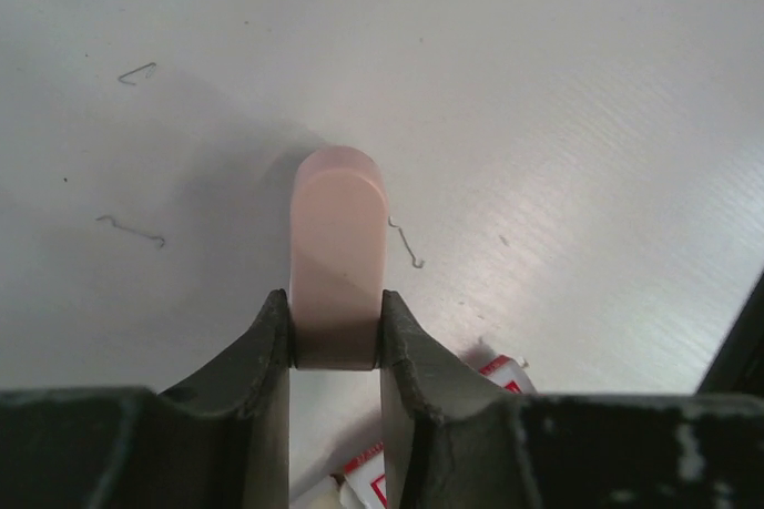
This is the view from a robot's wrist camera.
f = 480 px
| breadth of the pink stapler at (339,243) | 2 cm. |
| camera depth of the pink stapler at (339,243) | 11 cm. |
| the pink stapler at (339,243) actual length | 6 cm. |
